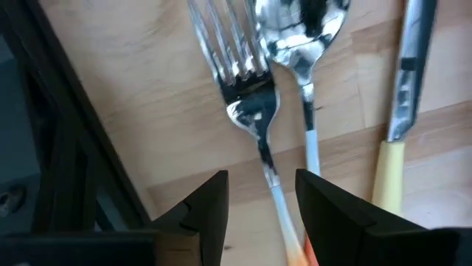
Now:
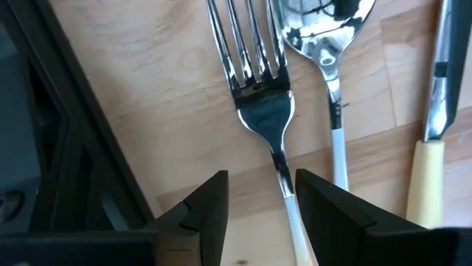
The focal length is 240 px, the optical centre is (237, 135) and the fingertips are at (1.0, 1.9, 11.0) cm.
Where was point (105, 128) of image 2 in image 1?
[98, 127]
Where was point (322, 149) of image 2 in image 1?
[298, 148]
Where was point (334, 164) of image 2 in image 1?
[308, 161]
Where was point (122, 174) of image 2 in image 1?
[116, 168]
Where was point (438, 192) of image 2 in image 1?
[399, 187]
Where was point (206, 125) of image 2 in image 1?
[194, 123]
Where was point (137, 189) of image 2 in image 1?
[128, 181]
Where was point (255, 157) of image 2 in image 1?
[242, 152]
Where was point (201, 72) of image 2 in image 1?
[188, 75]
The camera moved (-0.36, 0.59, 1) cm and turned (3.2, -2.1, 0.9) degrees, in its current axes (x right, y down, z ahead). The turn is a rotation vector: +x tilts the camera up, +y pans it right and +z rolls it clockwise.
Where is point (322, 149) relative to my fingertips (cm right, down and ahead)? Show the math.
In image 1: (298, 148)
Lens distortion: small
With the camera's turn undone = (298, 148) rotated by (-3.2, 2.1, -0.9) degrees = (308, 161)
Disparity in x = 308 - 322 = -14 px
Pixels from centre = 308 - 237 = 71 px
Depth = (focal length * move right - pixels from centre * move ahead) / disparity = (240 * (-0.36) - 71 * 1) / (-14) = (-86.4 - 71) / (-14) = -157.4 / (-14) = 11.2 cm
Right of the camera = (x - centre x) * depth / focal length = (322 - 237) * 11.2 / 240 = 4.0 cm
Down from the camera = (y - centre y) * depth / focal length = (149 - 135) * 11.2 / 240 = 0.7 cm
From the fingertips = (right, down, depth) - fingertips = (4.0, 0.7, 11.2) - (1.0, 1.9, 11.0) = (3.0, -1.2, 0.2) cm
If I closed now, would that point be between the fingertips? maybe
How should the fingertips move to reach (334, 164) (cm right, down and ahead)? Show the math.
In image 1: (308, 161)
Lens distortion: small
With the camera's turn undone = (308, 161) rotated by (-3.2, 2.1, -0.9) degrees = (319, 174)
Disparity in x = 319 - 334 = -15 px
Pixels from centre = 319 - 237 = 82 px
Depth = (focal length * move right - pixels from centre * move ahead) / disparity = (240 * (-0.36) - 82 * 1) / (-15) = (-86.4 - 82) / (-15) = -168.4 / (-15) = 11.2 cm
Right of the camera = (x - centre x) * depth / focal length = (334 - 237) * 11.2 / 240 = 4.5 cm
Down from the camera = (y - centre y) * depth / focal length = (164 - 135) * 11.2 / 240 = 1.4 cm
From the fingertips = (right, down, depth) - fingertips = (4.5, 1.4, 11.2) - (1.0, 1.9, 11.0) = (3.5, -0.5, 0.2) cm
If I closed now, would that point be between the fingertips? maybe
